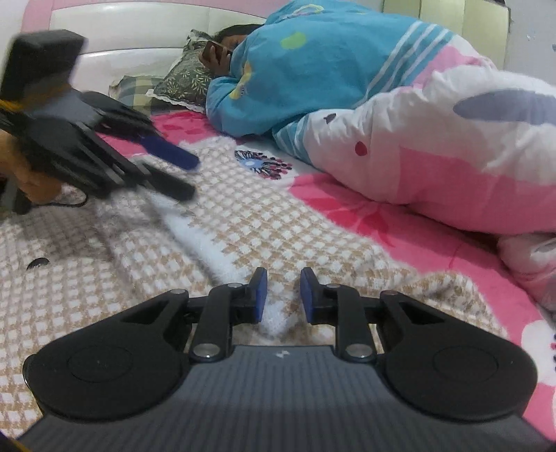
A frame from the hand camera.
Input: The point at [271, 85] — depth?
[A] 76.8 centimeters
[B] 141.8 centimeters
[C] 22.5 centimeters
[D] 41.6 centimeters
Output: D
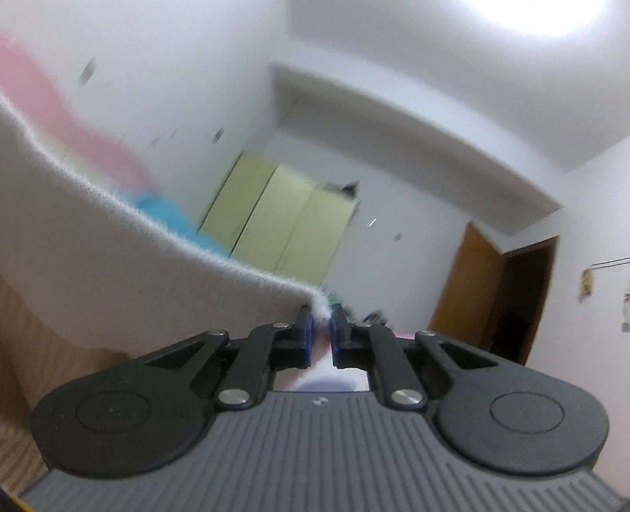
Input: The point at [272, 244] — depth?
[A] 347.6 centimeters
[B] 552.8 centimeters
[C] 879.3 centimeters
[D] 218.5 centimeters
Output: D
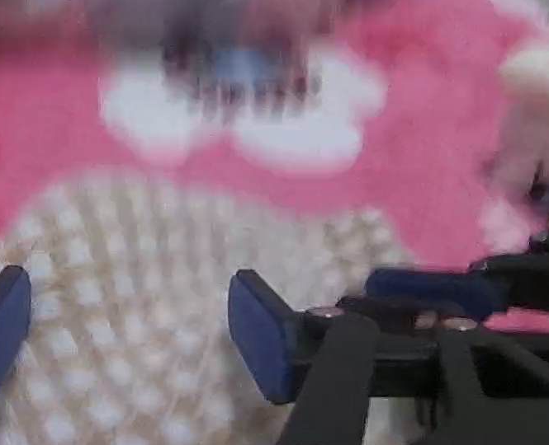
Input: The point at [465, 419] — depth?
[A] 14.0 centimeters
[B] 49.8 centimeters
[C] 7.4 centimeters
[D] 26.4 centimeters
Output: C
